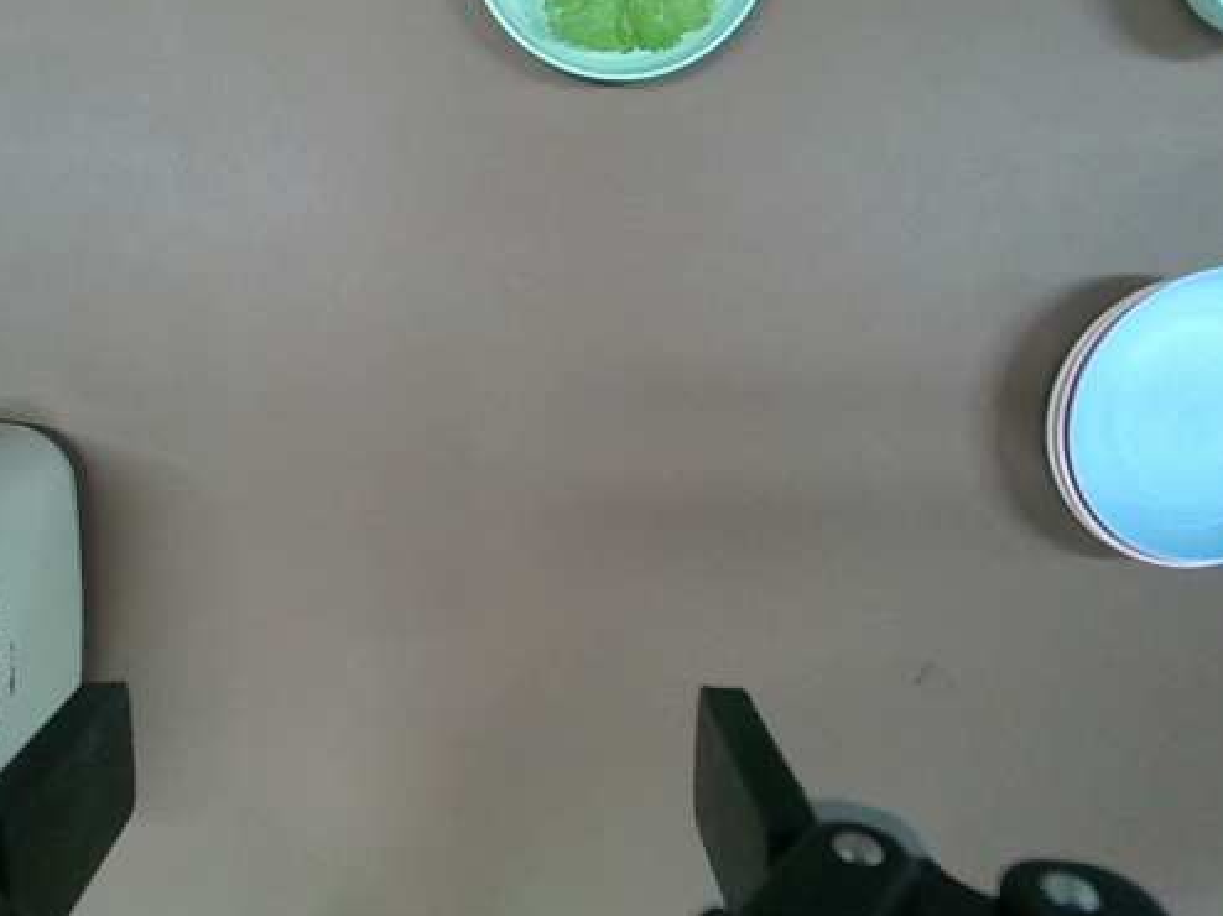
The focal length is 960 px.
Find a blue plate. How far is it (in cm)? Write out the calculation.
Pixel: (1162, 427)
Edge pixels: (1162, 285), (1162, 563)
Apparent span = 563 - 285 = 278 px
Physical span ≈ 18.7 cm
Distance = focal length * physical span / apparent span = 960 * 18.7 / 278 = 64.6 cm
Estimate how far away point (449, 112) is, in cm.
63.1
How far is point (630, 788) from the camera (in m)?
0.699
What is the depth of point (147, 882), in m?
0.707
